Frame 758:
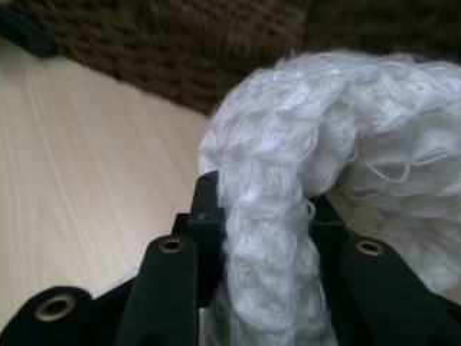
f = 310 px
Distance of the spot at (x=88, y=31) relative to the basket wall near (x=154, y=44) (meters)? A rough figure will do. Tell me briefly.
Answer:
Around 0.06m, point to point.
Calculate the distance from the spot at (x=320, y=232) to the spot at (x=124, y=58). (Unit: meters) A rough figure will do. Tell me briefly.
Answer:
The distance is about 0.17m.
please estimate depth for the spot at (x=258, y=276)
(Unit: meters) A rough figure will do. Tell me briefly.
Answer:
It's 0.07m away.
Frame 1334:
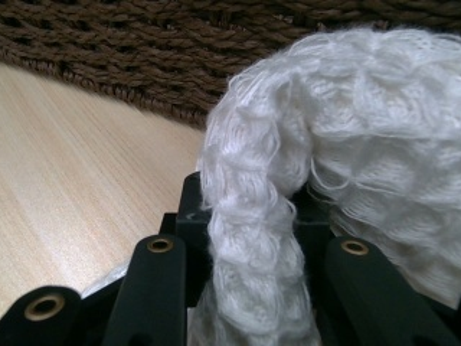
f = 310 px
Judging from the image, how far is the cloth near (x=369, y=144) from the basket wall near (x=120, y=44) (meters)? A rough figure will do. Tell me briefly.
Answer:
The distance is about 0.10m.
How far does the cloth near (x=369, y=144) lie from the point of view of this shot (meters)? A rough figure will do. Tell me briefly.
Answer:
Estimated at 0.08m.
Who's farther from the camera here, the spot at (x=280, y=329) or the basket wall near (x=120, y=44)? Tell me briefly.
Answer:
It would be the basket wall near (x=120, y=44).
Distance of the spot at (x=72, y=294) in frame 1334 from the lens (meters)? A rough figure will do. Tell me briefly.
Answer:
About 0.06m.
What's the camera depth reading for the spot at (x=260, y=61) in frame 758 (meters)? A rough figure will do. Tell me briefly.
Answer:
0.13m from the camera.
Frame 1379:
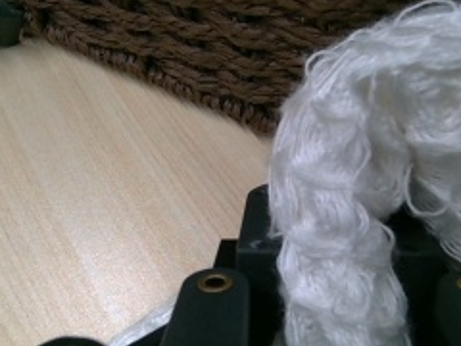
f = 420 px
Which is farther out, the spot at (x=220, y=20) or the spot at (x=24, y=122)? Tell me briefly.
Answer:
The spot at (x=24, y=122), it's more distant.
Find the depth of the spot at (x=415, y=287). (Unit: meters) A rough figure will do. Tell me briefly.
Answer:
Maybe 0.07m.
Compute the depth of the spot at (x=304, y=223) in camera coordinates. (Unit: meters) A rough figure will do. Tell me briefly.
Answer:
Roughly 0.07m from the viewpoint.
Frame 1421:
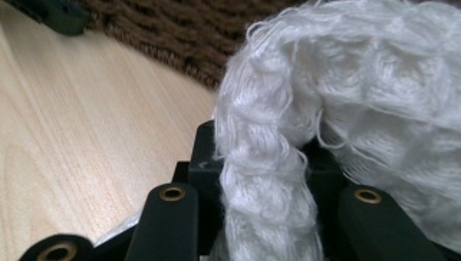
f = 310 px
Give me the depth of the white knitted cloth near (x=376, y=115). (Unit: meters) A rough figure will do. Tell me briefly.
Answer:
The depth is 0.08m.
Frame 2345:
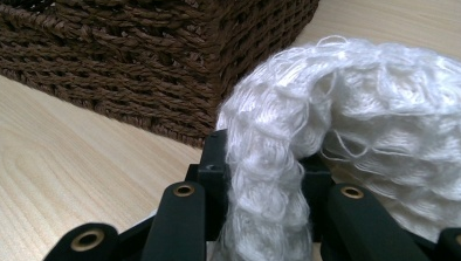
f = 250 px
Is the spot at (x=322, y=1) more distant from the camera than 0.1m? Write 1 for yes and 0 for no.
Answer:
1
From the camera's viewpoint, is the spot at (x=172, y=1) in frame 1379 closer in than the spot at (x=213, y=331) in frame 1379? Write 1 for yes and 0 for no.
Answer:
0
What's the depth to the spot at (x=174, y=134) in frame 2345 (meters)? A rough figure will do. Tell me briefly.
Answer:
About 0.17m from the camera.
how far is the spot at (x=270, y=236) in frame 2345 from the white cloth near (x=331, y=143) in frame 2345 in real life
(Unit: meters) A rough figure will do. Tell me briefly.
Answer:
They're about 0.04m apart.
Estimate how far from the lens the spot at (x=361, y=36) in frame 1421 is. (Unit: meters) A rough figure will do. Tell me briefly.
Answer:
Looks like 0.07m.
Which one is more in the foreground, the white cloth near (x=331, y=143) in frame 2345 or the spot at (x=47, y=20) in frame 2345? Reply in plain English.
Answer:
The white cloth near (x=331, y=143) in frame 2345, by the look of it.
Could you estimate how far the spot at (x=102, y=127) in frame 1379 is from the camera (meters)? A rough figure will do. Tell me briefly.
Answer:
It's roughly 0.16m from the lens.
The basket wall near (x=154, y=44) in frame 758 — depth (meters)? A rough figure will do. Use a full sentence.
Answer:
The camera is 0.16m from the basket wall near (x=154, y=44) in frame 758.
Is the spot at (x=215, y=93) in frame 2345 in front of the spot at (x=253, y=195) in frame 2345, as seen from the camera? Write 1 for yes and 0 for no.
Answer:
0
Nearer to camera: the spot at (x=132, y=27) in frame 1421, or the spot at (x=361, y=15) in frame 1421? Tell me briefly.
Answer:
the spot at (x=361, y=15) in frame 1421
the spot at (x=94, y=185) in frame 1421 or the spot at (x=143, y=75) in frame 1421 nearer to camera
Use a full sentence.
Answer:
It looks like the spot at (x=94, y=185) in frame 1421 is nearer.
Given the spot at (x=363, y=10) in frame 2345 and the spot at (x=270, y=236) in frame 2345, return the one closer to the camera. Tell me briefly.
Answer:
That's the spot at (x=270, y=236) in frame 2345.
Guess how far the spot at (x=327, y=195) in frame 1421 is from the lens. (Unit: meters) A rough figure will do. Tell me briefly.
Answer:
0.08m, roughly.
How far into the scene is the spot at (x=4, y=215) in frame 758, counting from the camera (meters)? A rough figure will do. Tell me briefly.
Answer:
It's about 0.17m away.
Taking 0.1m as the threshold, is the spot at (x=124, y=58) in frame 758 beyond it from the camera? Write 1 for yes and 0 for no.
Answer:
1
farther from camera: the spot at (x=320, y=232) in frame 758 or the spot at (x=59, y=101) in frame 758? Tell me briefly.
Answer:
The spot at (x=59, y=101) in frame 758.
